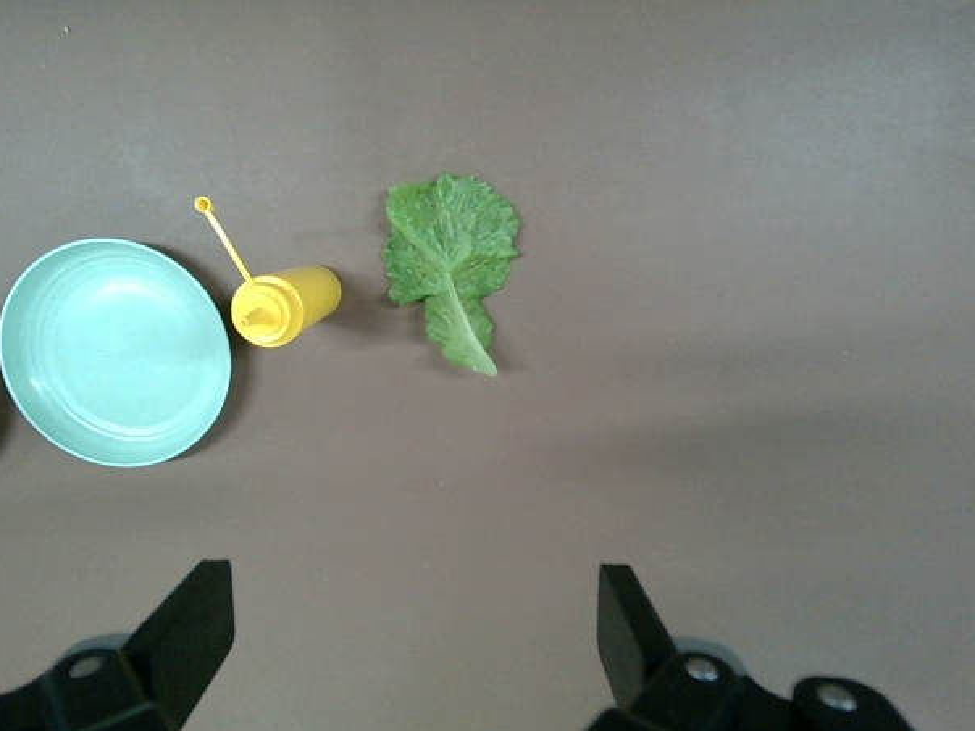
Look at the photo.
Getting the TCP in line with the leaf takes 0.4 cm to the right and 9.9 cm up.
Along the tool axis, the leaf sits beyond the tool tip by 36.8 cm.
